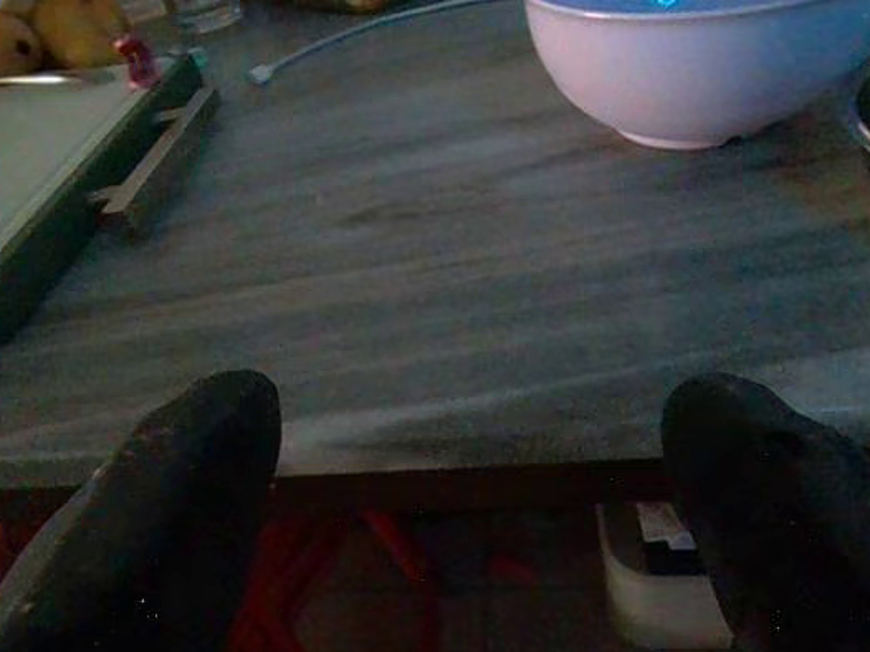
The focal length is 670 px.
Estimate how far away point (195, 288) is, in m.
0.25
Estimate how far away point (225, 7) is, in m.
0.52
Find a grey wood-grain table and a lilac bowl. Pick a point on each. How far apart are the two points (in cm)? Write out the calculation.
Grey wood-grain table: pixel (442, 290), depth ~ 21.8 cm
Lilac bowl: pixel (707, 48), depth ~ 20.3 cm
Gap in the image plane ~ 10.8 cm
Depth gap = 21.8 - 20.3 = 1.5 cm
Straight-line distance = sqrt(gap in the image plane**2 + depth gap**2) = sqrt(10.8**2 + 1.5**2) = 10.9 cm
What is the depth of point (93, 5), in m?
0.45
